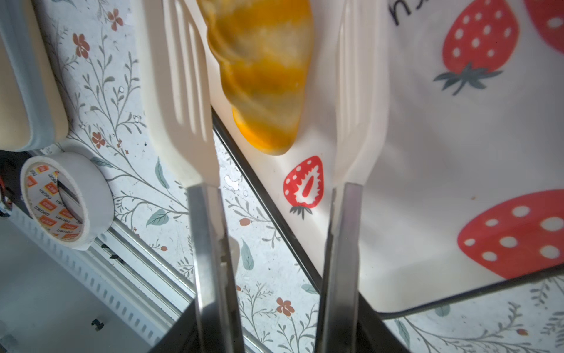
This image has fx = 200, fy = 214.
(1) The strawberry-print plate seen at (427, 137) or the tape roll seen at (64, 199) — which is the hand nearer to?
Solution: the strawberry-print plate
